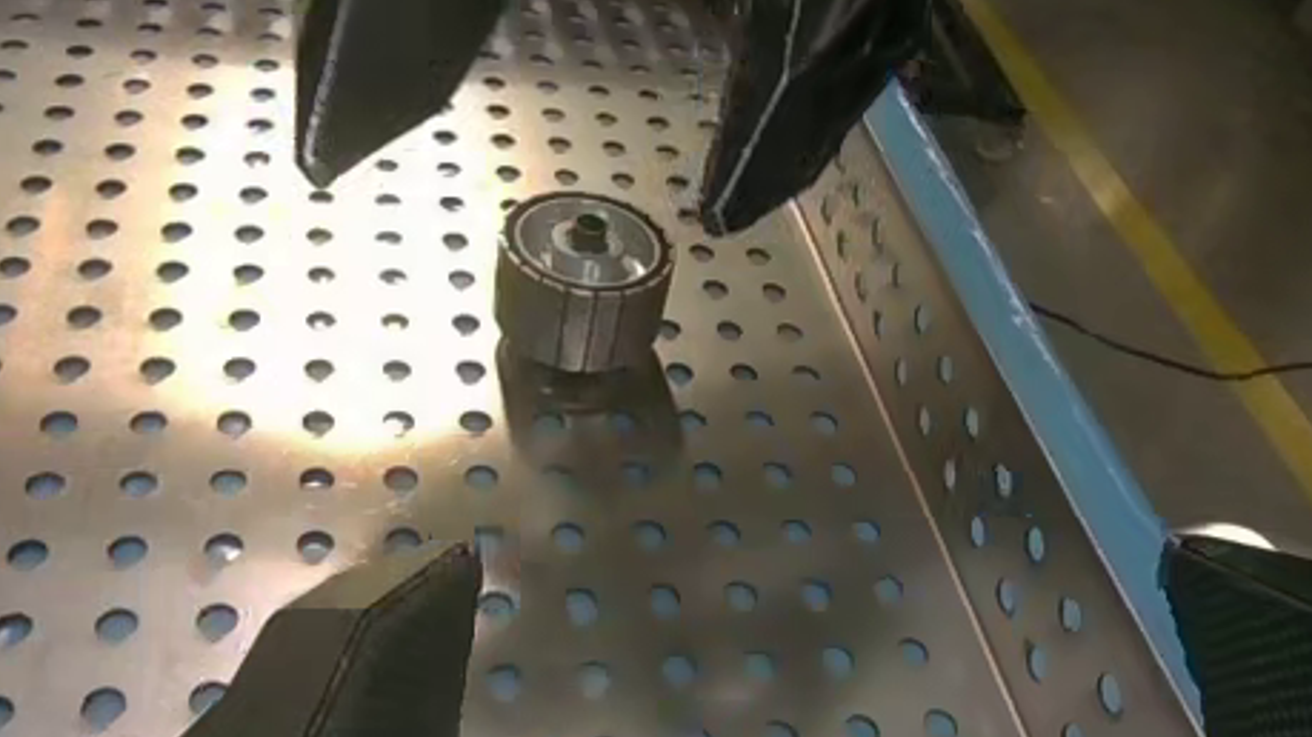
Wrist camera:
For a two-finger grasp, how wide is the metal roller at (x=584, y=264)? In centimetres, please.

Somewhere near 3.4 cm.

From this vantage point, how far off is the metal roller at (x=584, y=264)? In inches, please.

8.9 in, roughly.

